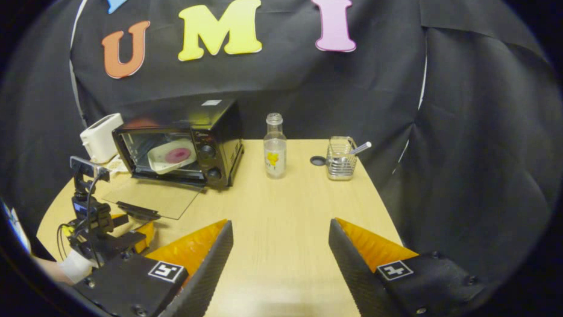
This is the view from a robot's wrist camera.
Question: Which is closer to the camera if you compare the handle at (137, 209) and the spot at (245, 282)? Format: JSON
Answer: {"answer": "spot at (245, 282)"}

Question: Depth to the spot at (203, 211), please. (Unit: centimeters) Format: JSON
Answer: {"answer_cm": 41.1}

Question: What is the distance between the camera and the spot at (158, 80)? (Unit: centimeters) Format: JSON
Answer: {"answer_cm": 64.1}

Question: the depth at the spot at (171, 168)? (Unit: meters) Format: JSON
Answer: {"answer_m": 0.459}

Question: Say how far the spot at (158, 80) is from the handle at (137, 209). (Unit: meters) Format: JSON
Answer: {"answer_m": 0.630}

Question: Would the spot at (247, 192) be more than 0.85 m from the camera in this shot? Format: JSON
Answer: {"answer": false}

